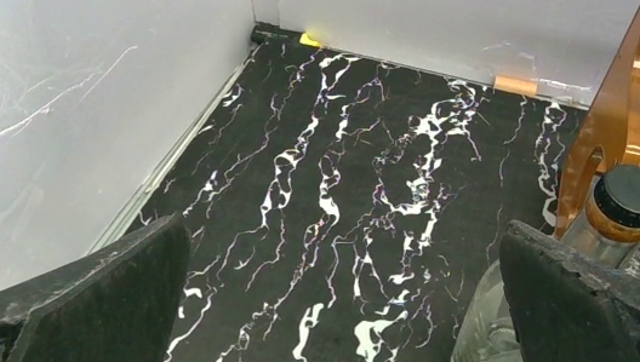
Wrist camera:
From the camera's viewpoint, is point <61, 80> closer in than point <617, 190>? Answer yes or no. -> No
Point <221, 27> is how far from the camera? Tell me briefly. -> Approximately 655 millimeters.
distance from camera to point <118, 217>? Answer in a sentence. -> It's about 546 millimeters away.
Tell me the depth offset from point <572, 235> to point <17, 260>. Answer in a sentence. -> That's about 214 millimeters.
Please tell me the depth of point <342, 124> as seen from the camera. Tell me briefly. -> 595 millimeters.
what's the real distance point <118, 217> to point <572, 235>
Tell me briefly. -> About 443 millimeters.
